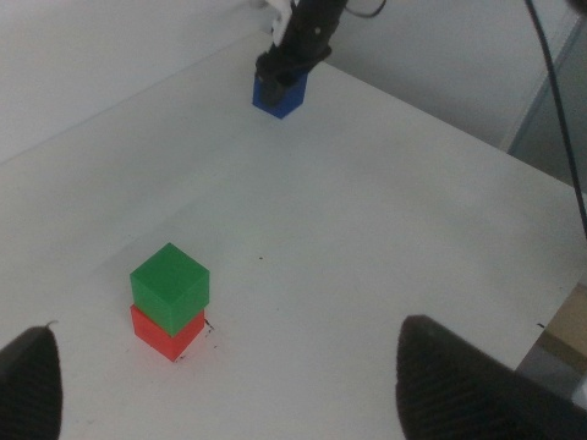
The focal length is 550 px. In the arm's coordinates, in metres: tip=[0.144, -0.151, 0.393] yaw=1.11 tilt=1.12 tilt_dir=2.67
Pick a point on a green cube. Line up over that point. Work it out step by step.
Green cube: at (170, 280)
Where the gripper would land: below the picture
Gap right in the picture ~ -0.037 m
Gap up in the picture ~ 0.221 m
Picture right, in the arm's axes = (cos(yaw), sin(yaw)) = (cos(1.11), sin(1.11)) = (0.445, 0.896)
Picture up, in the arm's axes = (-sin(yaw), cos(yaw)) = (-0.896, 0.445)
Move = gap right * picture right + gap up * picture up = -0.037 * (0.445, 0.896) + 0.221 * (-0.896, 0.445) = (-0.214, 0.065) m
New position = tip + move = (0.144, -0.151) + (-0.214, 0.065) = (-0.070, -0.086) m
Distance to move = sqrt((-0.214)**2 + 0.065**2) = 0.224 m
Lined up already (within 0.02 m)? 0.224 >= 0.02, so no
